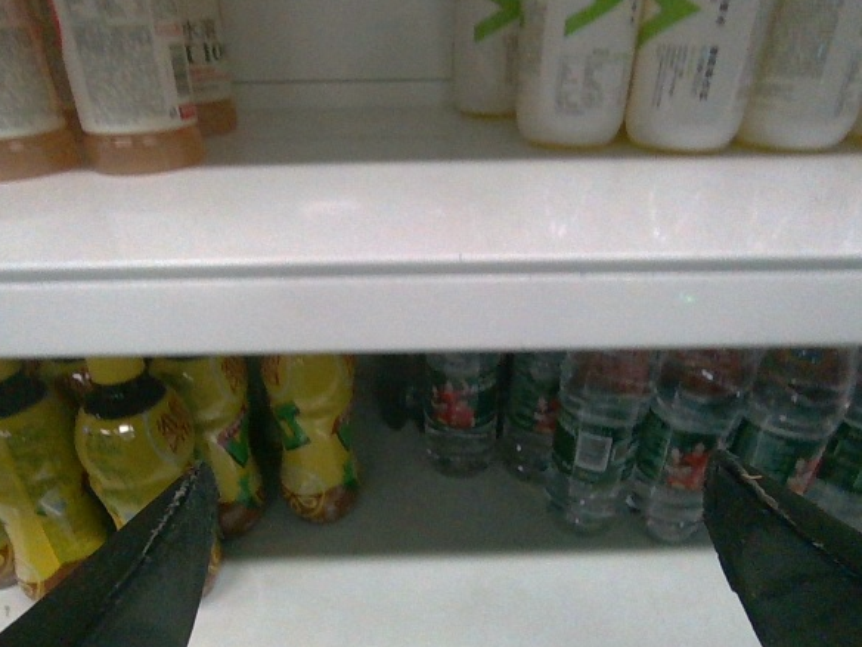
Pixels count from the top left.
How much left-right adjustment before the fingers are lined up with the yellow bottle seen at (14, 449)? (Unit: centimeters) Reply in plain English.
Answer: That's 23.3 centimeters to the left.
What forward advance puts the fingertips level with the yellow bottle seen at (14, 449)? (Unit: centimeters) Reply in plain English.
Answer: I'd say 19.5 centimeters.
